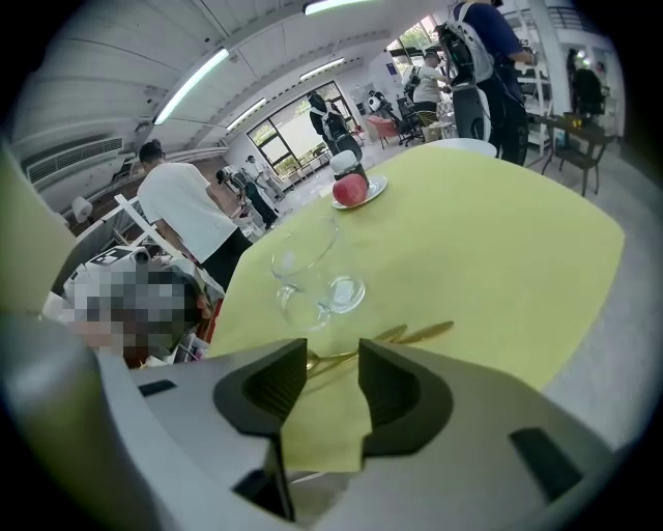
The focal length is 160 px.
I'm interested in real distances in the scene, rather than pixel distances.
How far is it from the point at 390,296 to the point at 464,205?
19.0 cm

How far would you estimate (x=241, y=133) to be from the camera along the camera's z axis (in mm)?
3231

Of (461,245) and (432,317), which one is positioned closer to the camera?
(432,317)

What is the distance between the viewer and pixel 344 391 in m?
0.130

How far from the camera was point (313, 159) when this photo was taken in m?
3.776

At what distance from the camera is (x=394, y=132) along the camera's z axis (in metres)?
2.611

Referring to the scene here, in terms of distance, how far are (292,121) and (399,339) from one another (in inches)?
195.70

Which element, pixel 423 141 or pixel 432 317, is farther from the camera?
pixel 423 141

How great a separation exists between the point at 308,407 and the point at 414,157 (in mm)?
595

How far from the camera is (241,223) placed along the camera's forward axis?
2719 mm

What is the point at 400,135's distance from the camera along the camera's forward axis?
2736 millimetres

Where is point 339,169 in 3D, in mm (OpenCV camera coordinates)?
(20, -220, 338)

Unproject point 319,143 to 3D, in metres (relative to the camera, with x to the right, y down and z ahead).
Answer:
(-0.298, -3.176, 3.579)

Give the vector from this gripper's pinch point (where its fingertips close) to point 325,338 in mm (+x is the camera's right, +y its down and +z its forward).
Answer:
(1, 41, 74)

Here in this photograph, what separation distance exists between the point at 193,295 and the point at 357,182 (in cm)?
32.0

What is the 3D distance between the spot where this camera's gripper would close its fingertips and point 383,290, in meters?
0.108

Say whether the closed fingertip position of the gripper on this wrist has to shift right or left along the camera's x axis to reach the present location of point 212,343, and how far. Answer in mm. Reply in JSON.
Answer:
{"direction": "left", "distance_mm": 272}

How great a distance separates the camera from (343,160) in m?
0.325

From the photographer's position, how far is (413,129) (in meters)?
2.350

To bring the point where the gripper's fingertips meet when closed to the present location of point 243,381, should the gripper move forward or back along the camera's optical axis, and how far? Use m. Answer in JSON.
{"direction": "back", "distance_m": 0.059}

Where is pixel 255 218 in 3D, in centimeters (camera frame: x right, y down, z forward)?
(-166.3, -97.6, 318.3)

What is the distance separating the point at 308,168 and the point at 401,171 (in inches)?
169.86

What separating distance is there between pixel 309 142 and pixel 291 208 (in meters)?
2.108

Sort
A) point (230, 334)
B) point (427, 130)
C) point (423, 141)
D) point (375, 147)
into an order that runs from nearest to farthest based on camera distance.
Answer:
point (230, 334) → point (427, 130) → point (423, 141) → point (375, 147)

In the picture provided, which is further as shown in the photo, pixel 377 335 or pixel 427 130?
pixel 427 130

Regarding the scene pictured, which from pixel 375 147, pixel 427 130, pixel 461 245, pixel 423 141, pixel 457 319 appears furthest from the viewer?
pixel 375 147

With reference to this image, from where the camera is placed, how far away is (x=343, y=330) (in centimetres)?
17.7
